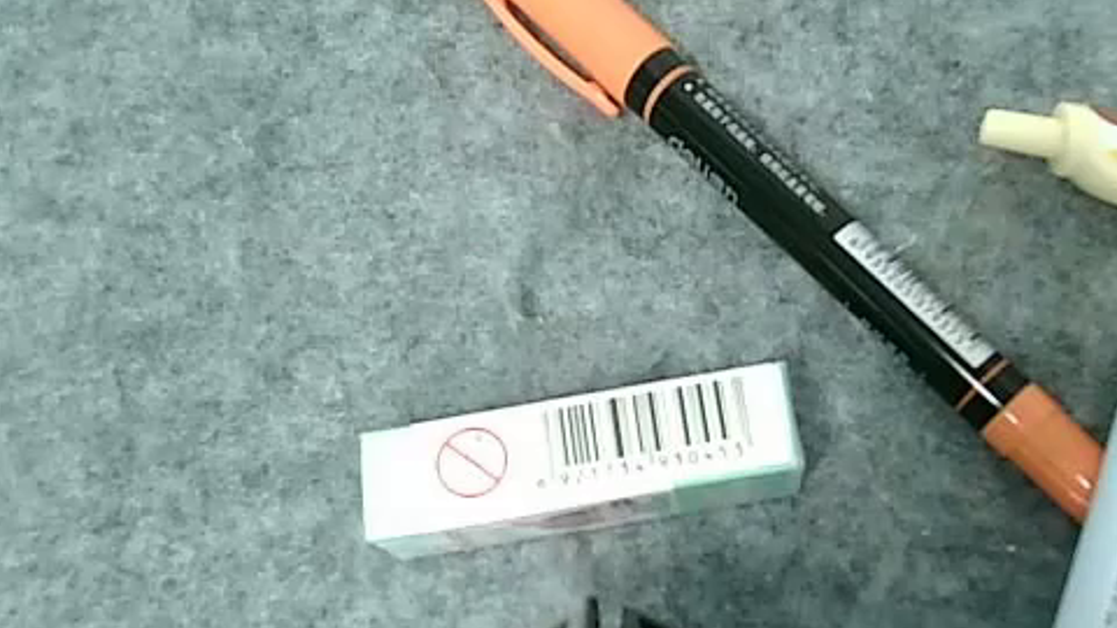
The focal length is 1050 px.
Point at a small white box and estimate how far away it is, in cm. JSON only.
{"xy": [629, 454], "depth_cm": 14.1}
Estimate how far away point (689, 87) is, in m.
0.159
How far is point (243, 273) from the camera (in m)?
0.167
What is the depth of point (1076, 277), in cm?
16.0
